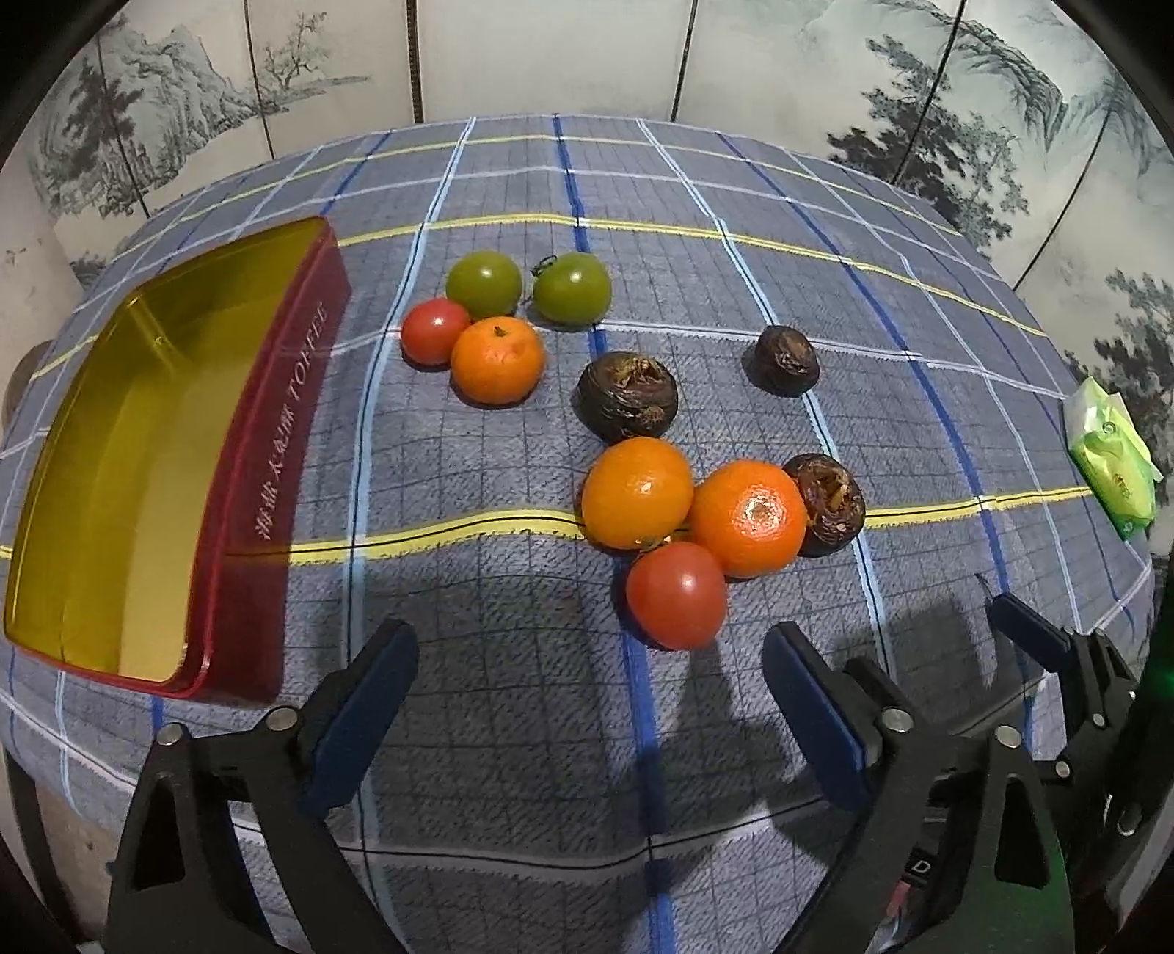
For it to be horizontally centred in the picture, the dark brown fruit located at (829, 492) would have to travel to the left.
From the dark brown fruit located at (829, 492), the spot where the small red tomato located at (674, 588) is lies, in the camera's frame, 65 mm left, 27 mm down and 26 mm back.
